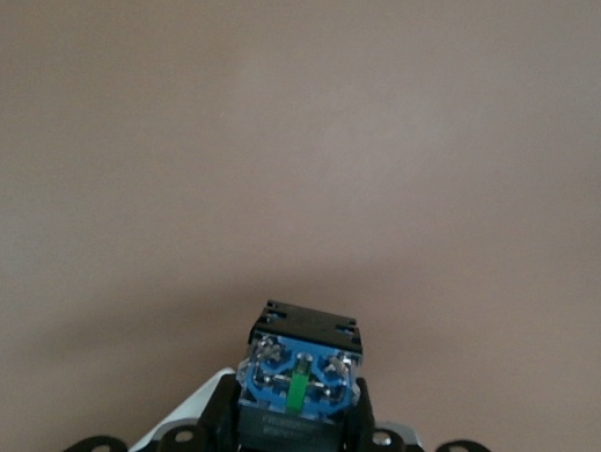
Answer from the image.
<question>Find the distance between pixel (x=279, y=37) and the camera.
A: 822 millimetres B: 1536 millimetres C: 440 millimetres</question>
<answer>C: 440 millimetres</answer>
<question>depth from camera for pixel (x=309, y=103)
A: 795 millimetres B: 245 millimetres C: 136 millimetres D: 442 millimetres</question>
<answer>D: 442 millimetres</answer>
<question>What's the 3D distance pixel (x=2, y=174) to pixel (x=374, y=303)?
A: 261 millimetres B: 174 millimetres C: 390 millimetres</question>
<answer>C: 390 millimetres</answer>
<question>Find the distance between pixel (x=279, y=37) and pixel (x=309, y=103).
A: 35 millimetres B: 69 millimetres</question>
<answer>B: 69 millimetres</answer>
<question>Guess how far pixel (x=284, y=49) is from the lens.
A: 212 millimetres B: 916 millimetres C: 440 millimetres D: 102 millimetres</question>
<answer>C: 440 millimetres</answer>
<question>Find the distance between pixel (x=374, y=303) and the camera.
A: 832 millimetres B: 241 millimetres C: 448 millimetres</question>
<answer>C: 448 millimetres</answer>
